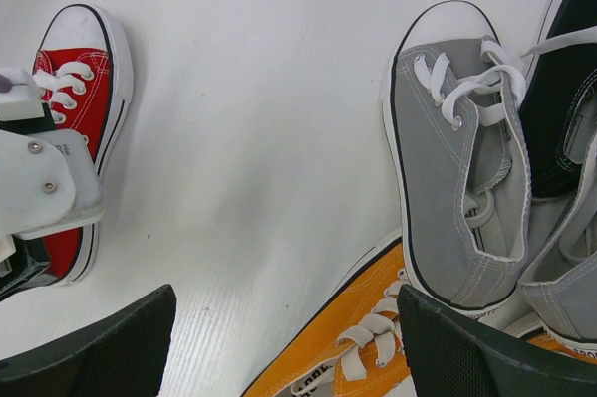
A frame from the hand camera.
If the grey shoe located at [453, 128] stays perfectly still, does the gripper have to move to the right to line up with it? Yes
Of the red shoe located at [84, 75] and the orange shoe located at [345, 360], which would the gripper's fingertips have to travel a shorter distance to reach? The orange shoe
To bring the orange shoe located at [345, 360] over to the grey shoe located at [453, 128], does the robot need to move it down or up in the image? Up
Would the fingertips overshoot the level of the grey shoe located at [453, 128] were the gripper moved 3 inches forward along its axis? No
